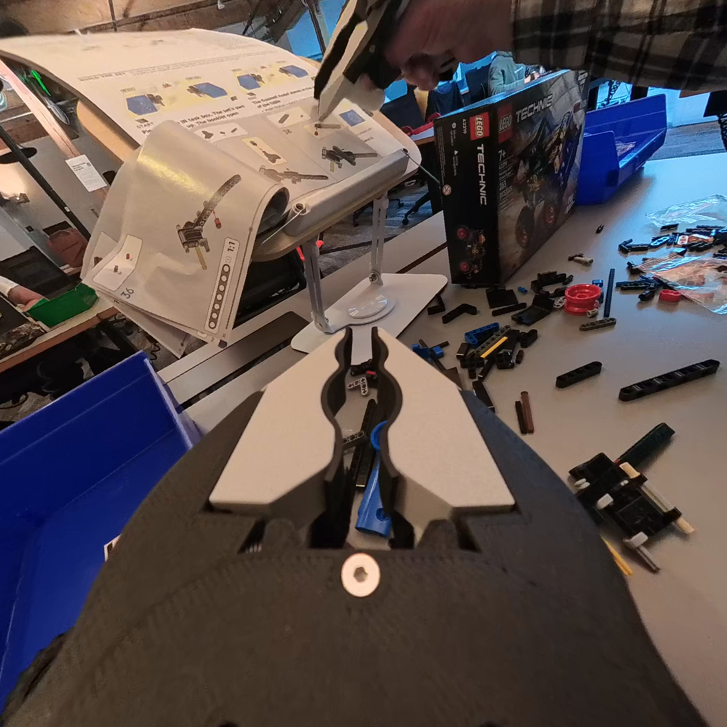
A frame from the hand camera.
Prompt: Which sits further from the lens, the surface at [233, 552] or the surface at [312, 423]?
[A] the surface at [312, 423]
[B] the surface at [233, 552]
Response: [A]

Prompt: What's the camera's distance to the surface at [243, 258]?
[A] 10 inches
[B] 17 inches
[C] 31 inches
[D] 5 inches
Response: [A]

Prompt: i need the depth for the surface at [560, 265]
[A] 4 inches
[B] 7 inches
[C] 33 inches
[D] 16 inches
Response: [D]

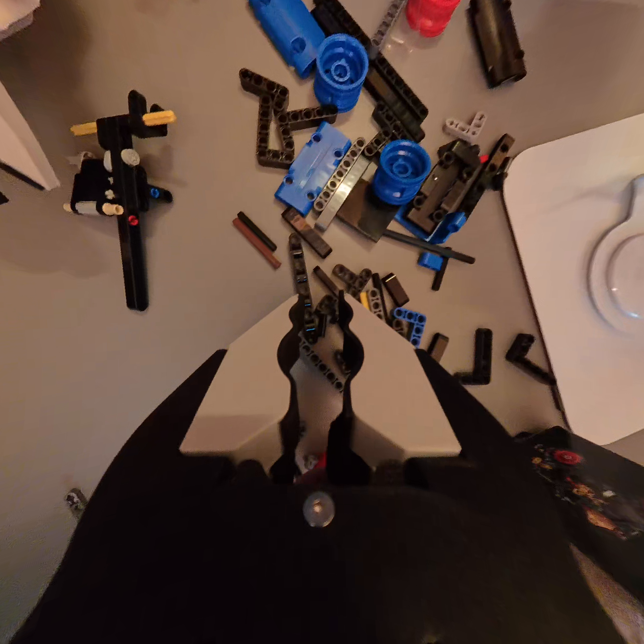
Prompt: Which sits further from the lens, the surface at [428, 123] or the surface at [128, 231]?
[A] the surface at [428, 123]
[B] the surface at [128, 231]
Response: [A]

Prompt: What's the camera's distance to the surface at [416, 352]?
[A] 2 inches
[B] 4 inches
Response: [B]

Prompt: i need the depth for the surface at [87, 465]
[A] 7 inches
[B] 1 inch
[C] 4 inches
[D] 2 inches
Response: [A]

